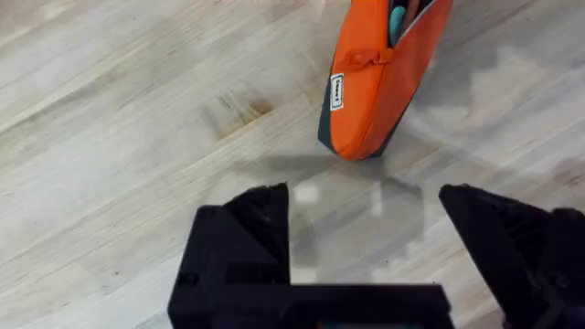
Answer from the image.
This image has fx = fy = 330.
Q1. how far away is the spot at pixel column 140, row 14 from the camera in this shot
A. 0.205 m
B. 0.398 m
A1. B. 0.398 m

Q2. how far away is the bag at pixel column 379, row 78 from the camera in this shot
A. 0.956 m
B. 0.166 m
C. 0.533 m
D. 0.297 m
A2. D. 0.297 m

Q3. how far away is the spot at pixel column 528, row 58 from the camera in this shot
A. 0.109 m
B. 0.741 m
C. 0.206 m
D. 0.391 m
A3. D. 0.391 m

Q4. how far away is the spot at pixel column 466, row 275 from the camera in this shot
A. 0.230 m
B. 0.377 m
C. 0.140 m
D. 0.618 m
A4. B. 0.377 m

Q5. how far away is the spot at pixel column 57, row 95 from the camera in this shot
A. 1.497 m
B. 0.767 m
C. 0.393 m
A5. C. 0.393 m

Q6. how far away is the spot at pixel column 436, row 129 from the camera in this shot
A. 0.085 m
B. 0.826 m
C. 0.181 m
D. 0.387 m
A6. D. 0.387 m

